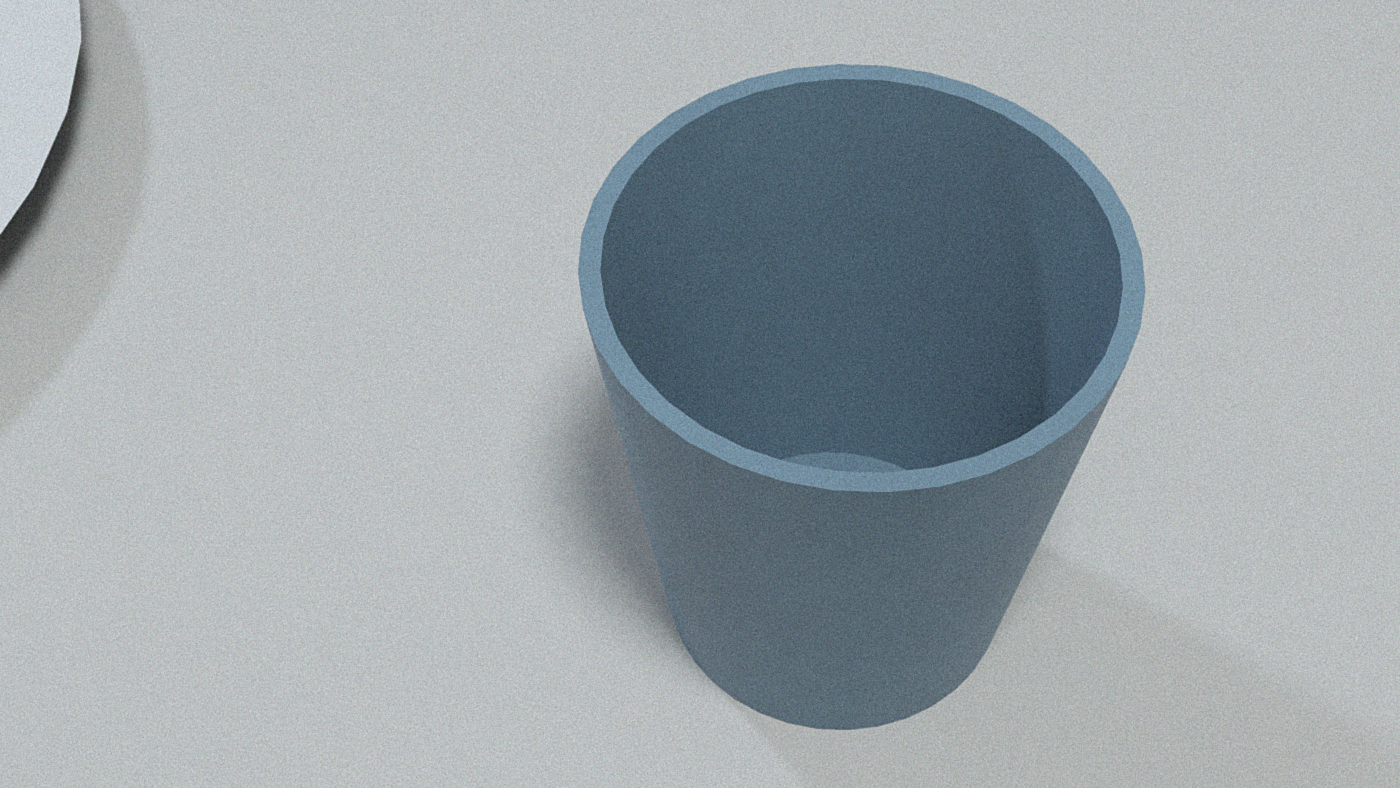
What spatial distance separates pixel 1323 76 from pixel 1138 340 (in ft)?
0.26

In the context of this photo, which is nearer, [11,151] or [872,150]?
[872,150]

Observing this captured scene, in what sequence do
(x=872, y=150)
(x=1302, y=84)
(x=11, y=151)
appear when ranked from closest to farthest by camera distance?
(x=872, y=150) → (x=11, y=151) → (x=1302, y=84)

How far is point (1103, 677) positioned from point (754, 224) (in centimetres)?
8.9

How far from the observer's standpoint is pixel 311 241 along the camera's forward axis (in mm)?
422

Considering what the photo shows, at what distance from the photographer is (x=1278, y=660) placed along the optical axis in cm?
36.9

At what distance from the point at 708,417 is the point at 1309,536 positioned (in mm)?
100

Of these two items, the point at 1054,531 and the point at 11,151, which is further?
the point at 11,151

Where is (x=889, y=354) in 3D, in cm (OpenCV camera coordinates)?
(3.0, -0.6, 37.2)

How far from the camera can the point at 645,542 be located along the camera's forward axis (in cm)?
38.2

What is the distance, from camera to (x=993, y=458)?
0.30 m

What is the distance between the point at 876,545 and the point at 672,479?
0.03 meters

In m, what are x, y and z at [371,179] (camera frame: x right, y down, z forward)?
(-0.060, -0.039, 0.432)

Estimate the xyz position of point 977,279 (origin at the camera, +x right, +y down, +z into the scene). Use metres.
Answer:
(0.041, -0.017, 0.353)

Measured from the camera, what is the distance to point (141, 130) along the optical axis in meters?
0.44

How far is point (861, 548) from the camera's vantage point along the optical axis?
0.31m

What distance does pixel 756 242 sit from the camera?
35.4cm

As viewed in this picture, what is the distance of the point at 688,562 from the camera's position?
0.33 meters

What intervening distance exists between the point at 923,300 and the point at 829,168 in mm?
28

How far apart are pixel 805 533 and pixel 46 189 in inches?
7.52

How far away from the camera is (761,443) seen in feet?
1.26

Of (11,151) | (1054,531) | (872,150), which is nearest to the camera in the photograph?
(872,150)
